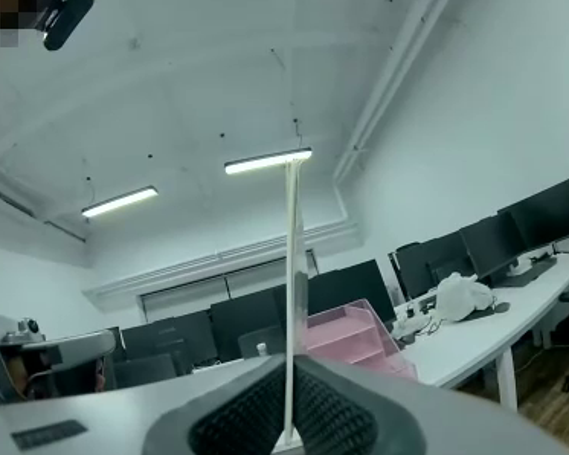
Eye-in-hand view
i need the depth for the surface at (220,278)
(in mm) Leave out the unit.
4094
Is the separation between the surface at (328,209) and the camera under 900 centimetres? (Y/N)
Y
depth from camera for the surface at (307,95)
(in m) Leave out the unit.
2.761
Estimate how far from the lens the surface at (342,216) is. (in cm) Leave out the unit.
419.7
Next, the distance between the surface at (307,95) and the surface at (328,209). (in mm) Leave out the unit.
2111
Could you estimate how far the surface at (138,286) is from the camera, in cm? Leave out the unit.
361.5
